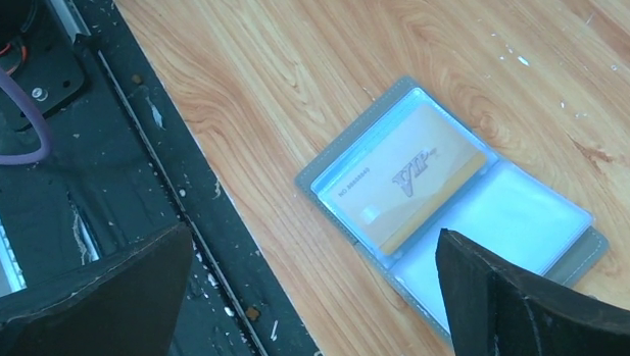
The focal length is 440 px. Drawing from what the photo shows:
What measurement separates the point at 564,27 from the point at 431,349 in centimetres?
22.3

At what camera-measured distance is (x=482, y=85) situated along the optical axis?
0.282 metres

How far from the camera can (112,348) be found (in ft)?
0.318

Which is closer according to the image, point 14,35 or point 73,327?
point 73,327

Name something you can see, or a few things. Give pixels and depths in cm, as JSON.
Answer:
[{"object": "card holder", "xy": [526, 208], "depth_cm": 23.7}, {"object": "gold VIP card", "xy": [406, 175], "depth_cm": 26.6}]

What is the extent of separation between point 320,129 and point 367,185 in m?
0.055

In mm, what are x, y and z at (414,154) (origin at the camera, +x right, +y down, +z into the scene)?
(61, -14, 269)

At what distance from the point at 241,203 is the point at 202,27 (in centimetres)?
14.5

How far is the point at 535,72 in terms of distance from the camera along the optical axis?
0.909ft

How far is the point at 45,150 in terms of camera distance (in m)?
0.328

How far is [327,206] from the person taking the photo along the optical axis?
0.273 m

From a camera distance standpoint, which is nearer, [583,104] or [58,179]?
[583,104]

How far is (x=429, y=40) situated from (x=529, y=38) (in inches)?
2.55

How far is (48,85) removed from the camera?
1.127 ft

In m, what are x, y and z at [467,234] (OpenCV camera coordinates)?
(0.087, 0.032, 0.246)

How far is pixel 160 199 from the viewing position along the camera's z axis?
0.309 metres

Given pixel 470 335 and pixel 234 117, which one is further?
pixel 234 117

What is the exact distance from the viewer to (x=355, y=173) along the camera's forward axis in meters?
0.274
